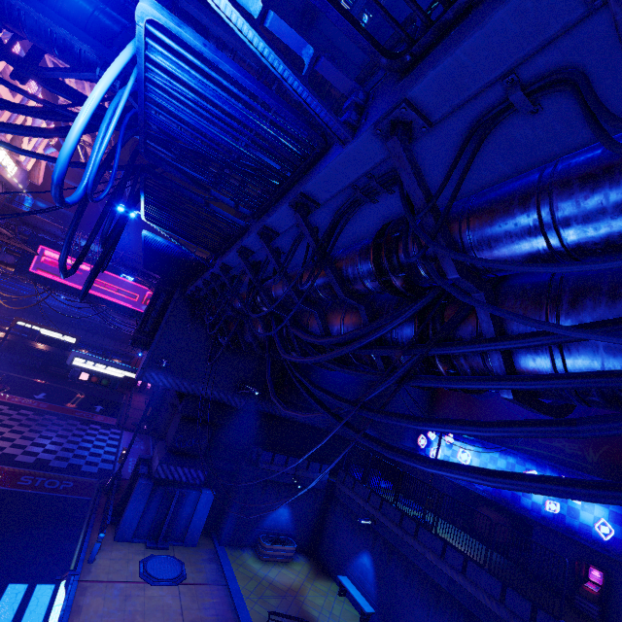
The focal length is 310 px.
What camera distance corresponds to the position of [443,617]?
12.3 meters

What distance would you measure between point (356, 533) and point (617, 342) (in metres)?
20.3

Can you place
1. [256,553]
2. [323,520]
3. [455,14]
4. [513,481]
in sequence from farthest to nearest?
[323,520] → [256,553] → [513,481] → [455,14]

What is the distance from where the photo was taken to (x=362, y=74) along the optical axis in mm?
4414

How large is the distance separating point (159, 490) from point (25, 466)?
10.0 m

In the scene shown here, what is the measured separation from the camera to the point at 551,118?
8.03 ft

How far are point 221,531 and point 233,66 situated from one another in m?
21.1

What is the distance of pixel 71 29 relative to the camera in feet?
17.9

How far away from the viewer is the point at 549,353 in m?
2.99

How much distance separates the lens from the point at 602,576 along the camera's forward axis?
549 inches

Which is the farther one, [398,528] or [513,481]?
[398,528]

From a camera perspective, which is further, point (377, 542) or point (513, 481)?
point (377, 542)

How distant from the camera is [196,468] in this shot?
17156 mm

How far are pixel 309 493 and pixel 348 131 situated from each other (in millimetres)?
21460

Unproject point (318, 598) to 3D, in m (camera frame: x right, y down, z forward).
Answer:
(0.36, 14.36, 15.55)

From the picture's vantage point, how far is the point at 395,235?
372cm

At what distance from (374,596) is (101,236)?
1920 cm

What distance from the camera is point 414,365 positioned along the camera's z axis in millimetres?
4066

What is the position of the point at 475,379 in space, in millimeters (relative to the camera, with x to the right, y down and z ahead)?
(1800, 749, 3398)

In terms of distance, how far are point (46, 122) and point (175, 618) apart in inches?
1319

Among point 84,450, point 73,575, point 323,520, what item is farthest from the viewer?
point 84,450

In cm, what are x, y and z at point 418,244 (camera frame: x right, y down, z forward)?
(97, -60, 280)

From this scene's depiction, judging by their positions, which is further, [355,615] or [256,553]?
[256,553]
